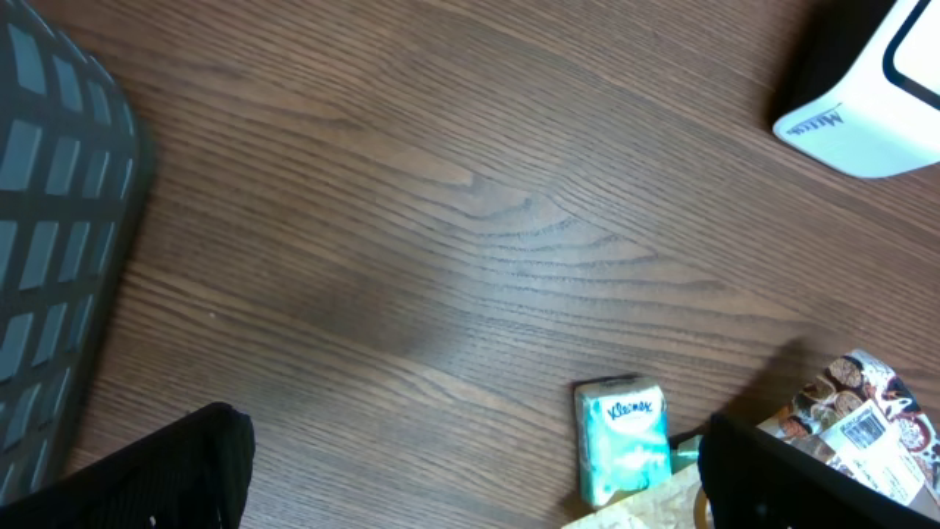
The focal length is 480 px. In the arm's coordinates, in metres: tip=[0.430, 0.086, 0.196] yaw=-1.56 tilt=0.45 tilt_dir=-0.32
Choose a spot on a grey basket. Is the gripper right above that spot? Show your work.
Grey basket: pixel (77, 153)
Where the gripper would land: (419, 310)
Error right in the image ≈ -0.138 m
Error up in the image ≈ 0.074 m
Image right, in the arm's axes = (cos(yaw), sin(yaw)) = (cos(-1.56), sin(-1.56)) = (0.011, -1.000)
Image up, in the arm's axes = (-sin(yaw), cos(yaw)) = (1.000, 0.011)
Move = error right × image right + error up × image up = -0.138 × (0.011, -1.000) + 0.074 × (1.000, 0.011) = (0.072, 0.139) m
New position = tip + move = (0.430, 0.086) + (0.072, 0.139) = (0.502, 0.225) m
Distance to move = √(0.072² + 0.139²) = 0.157 m
Lined up (within 0.02 m)? 0.157 ≥ 0.02, so no
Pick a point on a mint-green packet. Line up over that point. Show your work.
Mint-green packet: pixel (622, 403)
Where the gripper would land: (419, 310)
Error right in the image ≈ 0.120 m
Error up in the image ≈ -0.053 m
Image right, in the arm's axes = (cos(yaw), sin(yaw)) = (cos(-1.56), sin(-1.56)) = (0.011, -1.000)
Image up, in the arm's axes = (-sin(yaw), cos(yaw)) = (1.000, 0.011)
Move = error right × image right + error up × image up = 0.120 × (0.011, -1.000) + (-0.053) × (1.000, 0.011) = (-0.052, -0.121) m
New position = tip + move = (0.430, 0.086) + (-0.052, -0.121) = (0.378, -0.035) m
Distance to move = √((-0.052)² + (-0.121)²) = 0.132 m
Lined up to begin with (within 0.02 m)? 0.132 ≥ 0.02, so no
